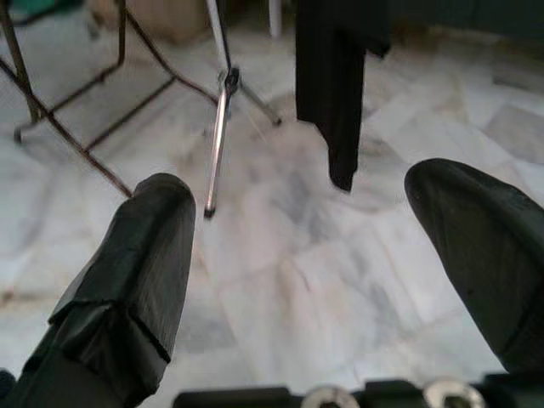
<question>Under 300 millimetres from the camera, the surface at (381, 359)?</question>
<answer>no</answer>
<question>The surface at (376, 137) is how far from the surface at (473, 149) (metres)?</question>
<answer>Close to 0.302 metres.</answer>
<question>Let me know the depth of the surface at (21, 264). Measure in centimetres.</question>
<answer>It's roughly 89.9 centimetres from the lens.</answer>
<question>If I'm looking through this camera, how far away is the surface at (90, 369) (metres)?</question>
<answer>0.067 metres, roughly.</answer>
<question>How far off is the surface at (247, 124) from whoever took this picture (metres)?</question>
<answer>Somewhere near 1.222 metres.</answer>
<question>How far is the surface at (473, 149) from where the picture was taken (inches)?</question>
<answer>Roughly 42.3 inches from the viewpoint.</answer>
